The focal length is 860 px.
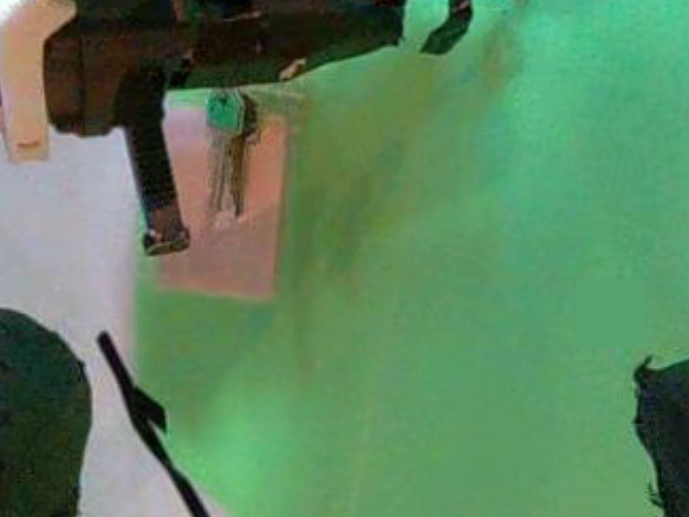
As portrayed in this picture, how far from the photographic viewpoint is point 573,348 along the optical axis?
0.915 ft

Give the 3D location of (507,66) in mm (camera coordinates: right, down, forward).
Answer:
(50, -59, 272)

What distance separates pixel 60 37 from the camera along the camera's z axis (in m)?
0.19

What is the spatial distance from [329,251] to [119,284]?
0.545ft

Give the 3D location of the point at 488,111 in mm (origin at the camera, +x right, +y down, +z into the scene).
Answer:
(46, -47, 280)

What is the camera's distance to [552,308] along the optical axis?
11.06 inches

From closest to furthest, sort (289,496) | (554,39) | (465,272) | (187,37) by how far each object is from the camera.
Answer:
(187,37), (554,39), (465,272), (289,496)

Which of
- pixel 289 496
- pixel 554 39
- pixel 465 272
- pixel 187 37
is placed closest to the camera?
pixel 187 37

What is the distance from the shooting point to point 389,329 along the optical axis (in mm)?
330

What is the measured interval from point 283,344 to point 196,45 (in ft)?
0.60

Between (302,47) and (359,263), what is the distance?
11.6cm

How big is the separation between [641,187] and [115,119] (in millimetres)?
149

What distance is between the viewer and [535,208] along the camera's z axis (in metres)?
0.28

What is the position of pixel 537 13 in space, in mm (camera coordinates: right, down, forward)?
(57, -73, 261)

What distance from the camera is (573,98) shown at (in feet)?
0.85

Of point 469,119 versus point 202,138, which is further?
point 202,138

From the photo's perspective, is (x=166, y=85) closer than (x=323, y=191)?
Yes

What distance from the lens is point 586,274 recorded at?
10.62 inches

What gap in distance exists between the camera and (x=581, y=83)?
0.26 meters

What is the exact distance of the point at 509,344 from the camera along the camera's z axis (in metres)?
0.29

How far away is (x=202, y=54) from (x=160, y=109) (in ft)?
0.06

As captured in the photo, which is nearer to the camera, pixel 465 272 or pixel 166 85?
pixel 166 85

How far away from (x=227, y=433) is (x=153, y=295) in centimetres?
8.1
